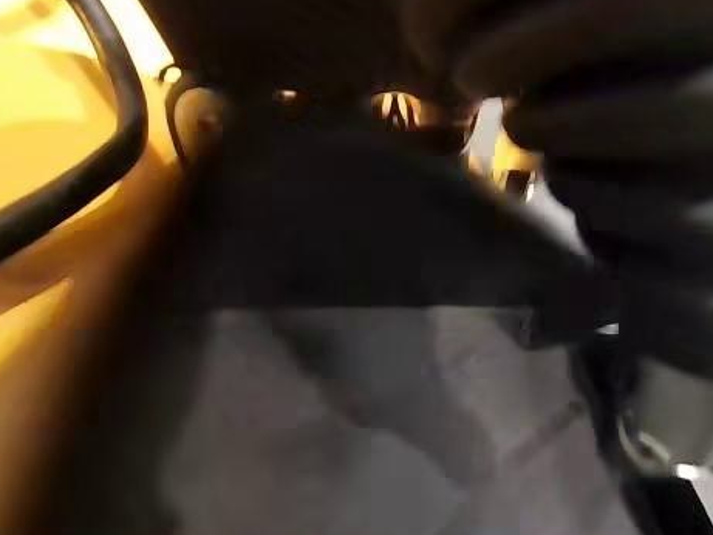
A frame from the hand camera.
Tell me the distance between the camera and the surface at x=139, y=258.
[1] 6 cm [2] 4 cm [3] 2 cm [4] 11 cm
4
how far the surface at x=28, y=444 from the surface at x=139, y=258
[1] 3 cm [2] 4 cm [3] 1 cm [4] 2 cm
2
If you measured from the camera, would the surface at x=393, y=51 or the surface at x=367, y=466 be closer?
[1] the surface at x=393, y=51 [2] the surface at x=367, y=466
1
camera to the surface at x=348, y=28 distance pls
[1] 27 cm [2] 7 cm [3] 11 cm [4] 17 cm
2
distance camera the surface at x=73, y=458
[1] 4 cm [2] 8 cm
2
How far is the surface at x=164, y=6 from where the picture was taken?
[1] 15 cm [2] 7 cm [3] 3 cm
2
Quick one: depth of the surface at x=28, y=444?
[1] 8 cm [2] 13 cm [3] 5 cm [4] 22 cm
1
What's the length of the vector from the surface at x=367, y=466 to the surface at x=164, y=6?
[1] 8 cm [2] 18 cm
1
